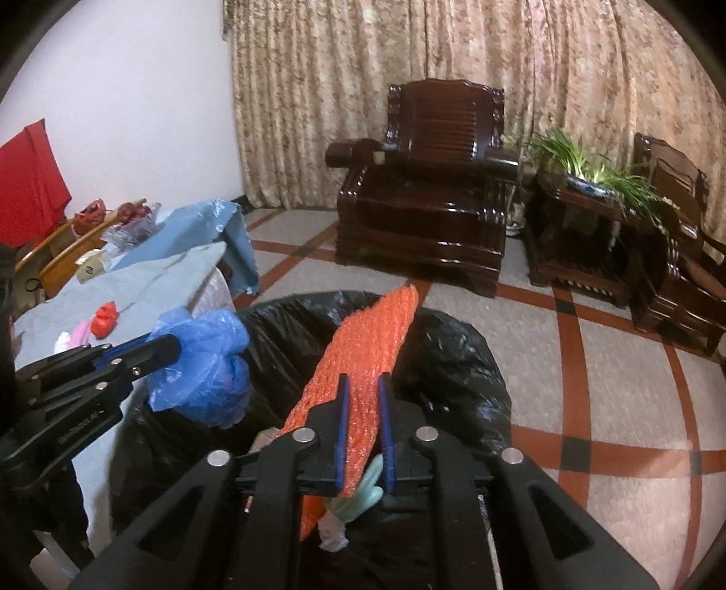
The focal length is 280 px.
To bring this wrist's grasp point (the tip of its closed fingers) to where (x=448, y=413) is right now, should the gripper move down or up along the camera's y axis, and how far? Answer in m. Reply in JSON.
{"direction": "down", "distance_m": 0.044}

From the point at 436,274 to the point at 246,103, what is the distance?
2.27 m

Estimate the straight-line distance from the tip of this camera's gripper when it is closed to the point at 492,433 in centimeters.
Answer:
10.0

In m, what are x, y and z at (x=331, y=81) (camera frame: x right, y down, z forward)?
(-0.234, -1.684, 1.541)

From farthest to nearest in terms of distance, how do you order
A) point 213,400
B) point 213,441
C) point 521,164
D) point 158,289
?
point 521,164 > point 158,289 > point 213,441 > point 213,400

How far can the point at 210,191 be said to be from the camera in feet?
6.68

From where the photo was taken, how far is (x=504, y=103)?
1164 mm

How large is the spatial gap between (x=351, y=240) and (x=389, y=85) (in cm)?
106.0

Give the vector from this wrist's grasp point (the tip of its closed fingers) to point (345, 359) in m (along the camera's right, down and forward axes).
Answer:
(-0.011, -0.010, 0.016)

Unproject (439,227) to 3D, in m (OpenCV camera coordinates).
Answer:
(0.309, -0.336, 1.080)

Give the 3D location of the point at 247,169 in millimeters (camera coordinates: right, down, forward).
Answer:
(-1104, -1335, 2249)

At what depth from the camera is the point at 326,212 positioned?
6.958ft

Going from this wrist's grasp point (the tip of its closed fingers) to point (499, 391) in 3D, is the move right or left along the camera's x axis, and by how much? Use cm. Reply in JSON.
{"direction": "right", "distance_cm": 10.0}

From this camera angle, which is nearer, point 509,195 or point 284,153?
point 509,195

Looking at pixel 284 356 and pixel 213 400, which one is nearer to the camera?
pixel 213 400

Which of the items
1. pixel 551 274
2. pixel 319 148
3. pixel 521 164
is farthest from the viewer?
pixel 319 148

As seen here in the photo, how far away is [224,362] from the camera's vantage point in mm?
151

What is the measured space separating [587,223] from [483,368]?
1814 mm

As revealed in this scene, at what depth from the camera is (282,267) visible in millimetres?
1461

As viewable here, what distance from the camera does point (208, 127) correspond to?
1.75 m

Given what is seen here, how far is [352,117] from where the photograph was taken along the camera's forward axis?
5.538 ft

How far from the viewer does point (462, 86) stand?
1.15m

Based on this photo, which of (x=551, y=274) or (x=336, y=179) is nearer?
(x=551, y=274)

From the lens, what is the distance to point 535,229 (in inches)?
50.09

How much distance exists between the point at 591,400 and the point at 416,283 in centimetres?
89.4

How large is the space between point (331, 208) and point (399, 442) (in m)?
2.32

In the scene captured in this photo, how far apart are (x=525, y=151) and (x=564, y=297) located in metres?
0.87
